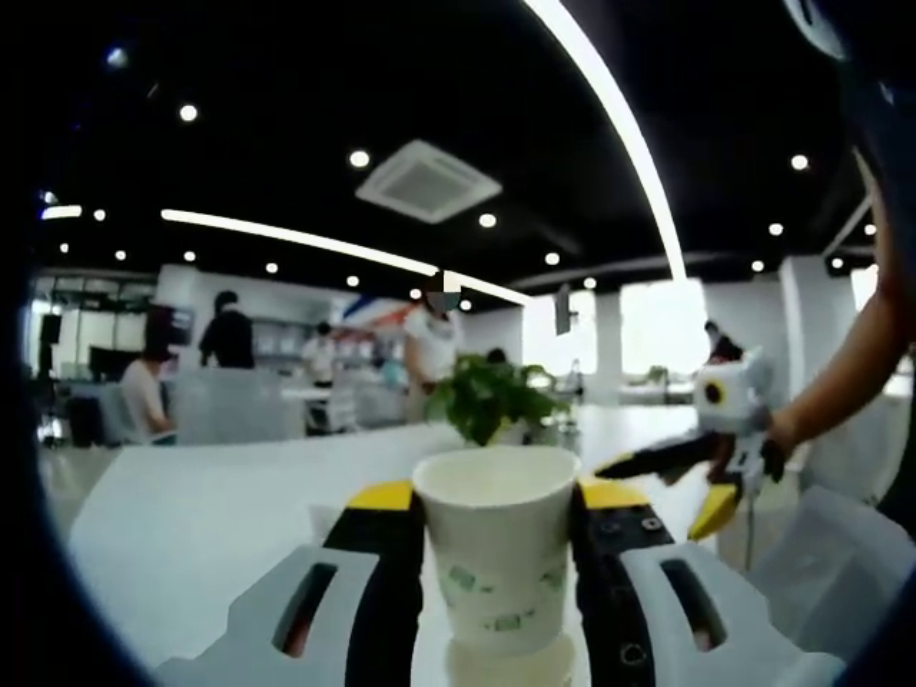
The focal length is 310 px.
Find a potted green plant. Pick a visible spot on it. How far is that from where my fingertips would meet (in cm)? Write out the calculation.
Where the fingertips would meet: at (483, 470), depth ~ 12.4 cm
Potted green plant: at (484, 400), depth ~ 74.0 cm
Forward = object depth - fingertip depth = 74.0 - 12.4 = 61.6 cm
Right of the fingertips ~ -1.0 cm
Down from the fingertips ~ 6.6 cm
Straight-line distance = sqrt(forward**2 + right**2 + down**2) = sqrt(61.6**2 + (-1.0)**2 + 6.6**2) = 62.0 cm
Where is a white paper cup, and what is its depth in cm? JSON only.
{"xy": [488, 564], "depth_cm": 8.4}
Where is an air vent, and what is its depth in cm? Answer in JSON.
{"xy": [421, 182], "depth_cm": 215.0}
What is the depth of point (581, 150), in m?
2.187
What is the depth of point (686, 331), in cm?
464.4
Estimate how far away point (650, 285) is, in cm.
509.2
